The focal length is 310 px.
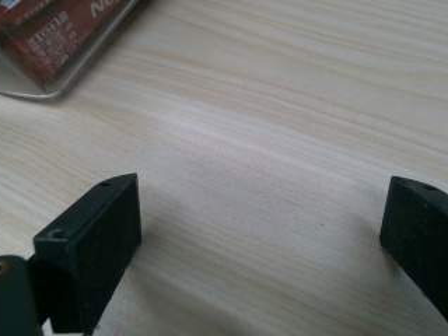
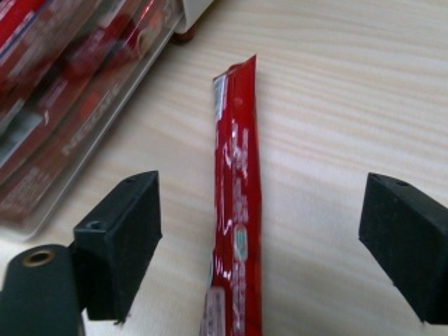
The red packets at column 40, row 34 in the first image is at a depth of 111 millimetres.
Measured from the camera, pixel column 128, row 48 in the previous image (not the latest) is 147 millimetres away.
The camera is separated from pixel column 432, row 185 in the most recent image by 136 millimetres.
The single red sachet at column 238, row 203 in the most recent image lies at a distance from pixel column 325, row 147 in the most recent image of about 54 millimetres.
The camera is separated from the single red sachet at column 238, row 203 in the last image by 128 millimetres.
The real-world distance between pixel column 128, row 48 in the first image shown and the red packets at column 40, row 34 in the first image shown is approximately 42 millimetres.
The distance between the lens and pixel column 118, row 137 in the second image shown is 158 millimetres.
